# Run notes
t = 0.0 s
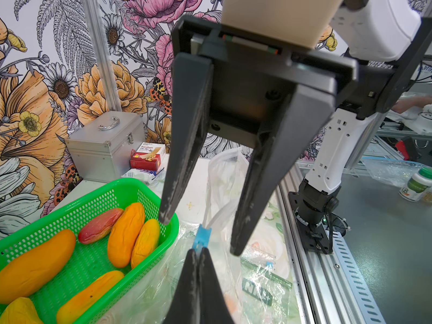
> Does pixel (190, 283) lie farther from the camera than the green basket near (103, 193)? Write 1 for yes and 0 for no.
0
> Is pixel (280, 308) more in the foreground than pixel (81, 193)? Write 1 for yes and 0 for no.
1
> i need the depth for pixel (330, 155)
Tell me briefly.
17.0 inches from the camera.
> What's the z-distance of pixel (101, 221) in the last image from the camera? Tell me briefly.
Maybe 18.1 inches.
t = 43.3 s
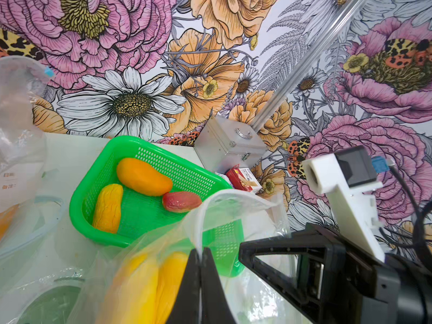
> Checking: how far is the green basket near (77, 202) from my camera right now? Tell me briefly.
11.7 inches from the camera.
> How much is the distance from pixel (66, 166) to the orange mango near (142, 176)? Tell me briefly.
Around 7.0 inches.
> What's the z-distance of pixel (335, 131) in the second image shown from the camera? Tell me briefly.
Looks like 26.9 inches.
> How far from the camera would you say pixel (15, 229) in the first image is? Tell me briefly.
Its depth is about 17.4 inches.
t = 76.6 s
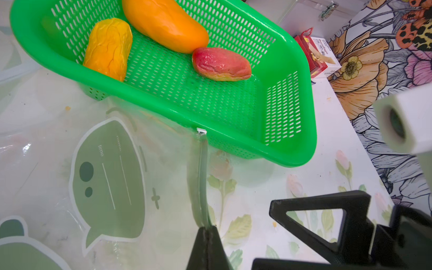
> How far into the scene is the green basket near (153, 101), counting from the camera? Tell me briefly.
7.2 inches from the camera.
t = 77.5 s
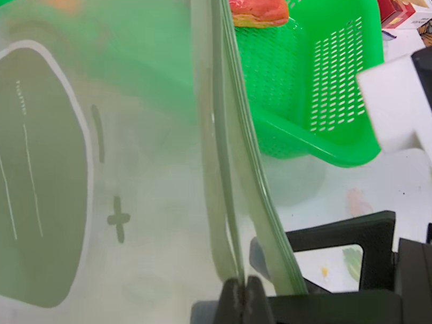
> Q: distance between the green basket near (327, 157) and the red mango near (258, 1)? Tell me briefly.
7.6 inches or so.
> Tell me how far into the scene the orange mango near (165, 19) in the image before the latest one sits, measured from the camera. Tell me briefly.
Roughly 11.3 inches from the viewpoint.
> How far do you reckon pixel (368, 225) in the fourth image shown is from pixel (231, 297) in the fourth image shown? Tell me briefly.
approx 5.1 inches
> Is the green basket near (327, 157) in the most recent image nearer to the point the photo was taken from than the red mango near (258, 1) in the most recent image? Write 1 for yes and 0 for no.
1
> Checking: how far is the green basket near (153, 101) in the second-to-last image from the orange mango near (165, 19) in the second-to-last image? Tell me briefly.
Somewhere around 6.9 inches.
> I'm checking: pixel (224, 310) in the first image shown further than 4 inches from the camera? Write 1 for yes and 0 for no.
0
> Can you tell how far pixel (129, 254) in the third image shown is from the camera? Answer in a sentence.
The camera is 8.0 inches from pixel (129, 254) in the third image shown.
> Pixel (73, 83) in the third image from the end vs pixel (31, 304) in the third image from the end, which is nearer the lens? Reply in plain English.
Pixel (31, 304) in the third image from the end, I think.
